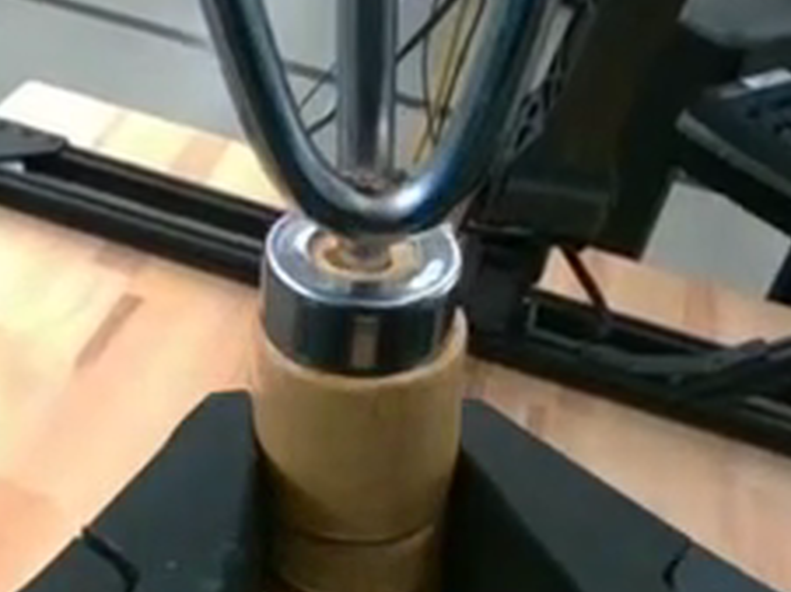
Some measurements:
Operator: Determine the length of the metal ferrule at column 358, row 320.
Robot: 1.5 cm
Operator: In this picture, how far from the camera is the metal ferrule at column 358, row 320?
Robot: 8.7 cm
